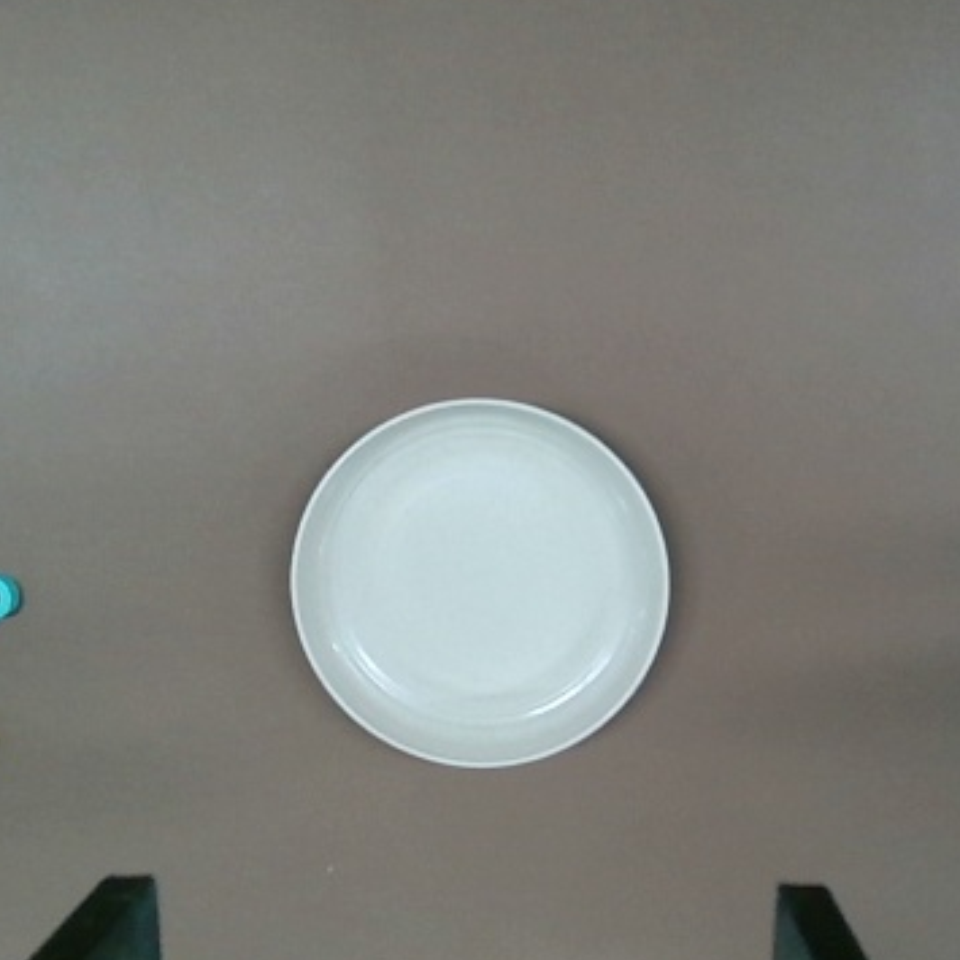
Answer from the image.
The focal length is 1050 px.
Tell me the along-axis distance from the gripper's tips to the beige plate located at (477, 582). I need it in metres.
0.406 m.
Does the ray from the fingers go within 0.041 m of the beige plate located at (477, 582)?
Yes.
